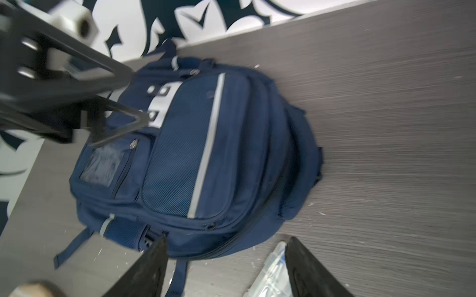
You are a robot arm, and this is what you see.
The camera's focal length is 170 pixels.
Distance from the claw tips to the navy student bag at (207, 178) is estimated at 14.2 centimeters.
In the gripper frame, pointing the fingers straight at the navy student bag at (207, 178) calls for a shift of 2.8 centimeters left and 5.1 centimeters down.
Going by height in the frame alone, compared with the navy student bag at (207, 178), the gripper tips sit lower.
